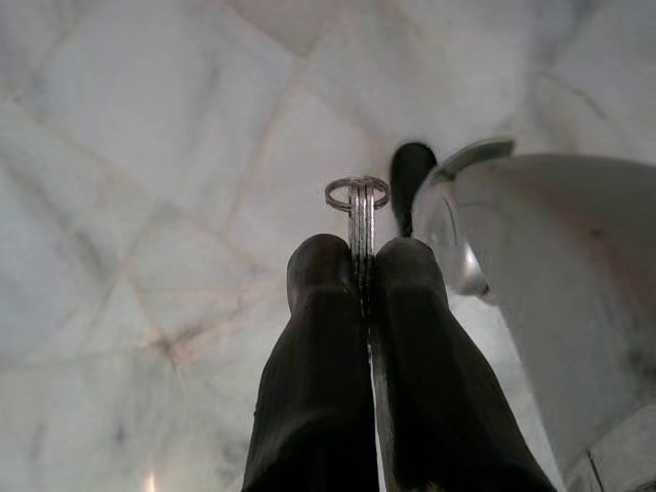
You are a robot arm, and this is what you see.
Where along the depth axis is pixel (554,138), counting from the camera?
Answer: 0.563 m
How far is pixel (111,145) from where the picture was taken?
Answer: 0.609 m
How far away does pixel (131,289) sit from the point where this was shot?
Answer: 0.669 m
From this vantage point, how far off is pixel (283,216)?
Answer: 0.617 m
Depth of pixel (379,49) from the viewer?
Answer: 0.552 m
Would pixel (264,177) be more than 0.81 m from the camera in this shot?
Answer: no
